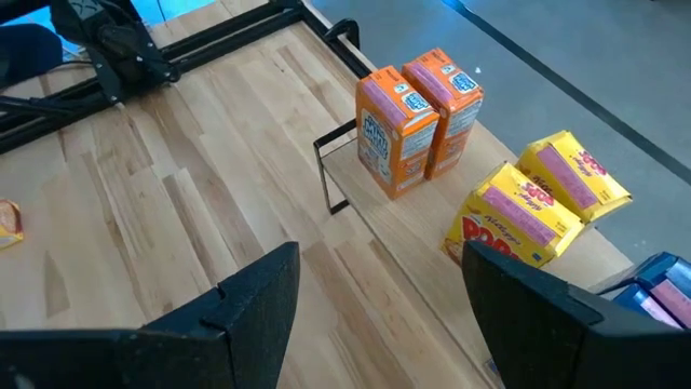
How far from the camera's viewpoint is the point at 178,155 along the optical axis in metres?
0.62

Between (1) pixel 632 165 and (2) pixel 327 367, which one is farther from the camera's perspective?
(1) pixel 632 165

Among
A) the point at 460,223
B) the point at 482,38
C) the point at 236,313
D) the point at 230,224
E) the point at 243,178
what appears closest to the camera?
the point at 236,313

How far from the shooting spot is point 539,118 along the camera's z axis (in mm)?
1711

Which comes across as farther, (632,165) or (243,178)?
(632,165)

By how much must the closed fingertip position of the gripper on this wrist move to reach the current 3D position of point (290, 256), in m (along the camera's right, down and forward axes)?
(-0.027, -0.002, -0.015)

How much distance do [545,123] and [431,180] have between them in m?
1.58

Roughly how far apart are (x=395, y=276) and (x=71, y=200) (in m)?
0.55

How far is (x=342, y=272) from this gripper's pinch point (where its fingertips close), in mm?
411

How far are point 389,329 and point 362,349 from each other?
4.5cm

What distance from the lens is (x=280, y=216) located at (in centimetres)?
55.5

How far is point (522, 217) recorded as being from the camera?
0.25 m

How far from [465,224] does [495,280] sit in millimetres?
224

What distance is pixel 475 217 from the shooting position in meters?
0.28

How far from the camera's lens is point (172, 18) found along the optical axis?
790mm

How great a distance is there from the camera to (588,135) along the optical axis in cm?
164.8

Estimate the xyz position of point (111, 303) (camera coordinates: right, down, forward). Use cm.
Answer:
(-34.6, 15.5, 49.8)

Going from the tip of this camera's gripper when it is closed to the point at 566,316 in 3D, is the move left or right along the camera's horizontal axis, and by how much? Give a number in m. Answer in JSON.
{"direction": "right", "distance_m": 0.027}

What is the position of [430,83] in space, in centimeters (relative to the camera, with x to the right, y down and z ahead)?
(7.0, -10.0, 31.4)

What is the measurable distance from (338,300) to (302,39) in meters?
0.56

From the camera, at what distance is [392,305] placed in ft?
1.59

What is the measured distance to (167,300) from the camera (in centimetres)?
49.7

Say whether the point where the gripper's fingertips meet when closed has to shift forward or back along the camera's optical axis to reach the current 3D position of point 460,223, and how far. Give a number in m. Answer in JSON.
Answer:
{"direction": "forward", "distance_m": 0.198}

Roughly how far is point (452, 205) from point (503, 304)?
1.048ft

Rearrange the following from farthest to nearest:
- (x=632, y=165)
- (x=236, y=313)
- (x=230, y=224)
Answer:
(x=632, y=165), (x=230, y=224), (x=236, y=313)

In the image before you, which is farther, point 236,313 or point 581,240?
point 581,240

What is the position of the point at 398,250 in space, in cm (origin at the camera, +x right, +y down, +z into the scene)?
(4.9, 5.8, 36.9)
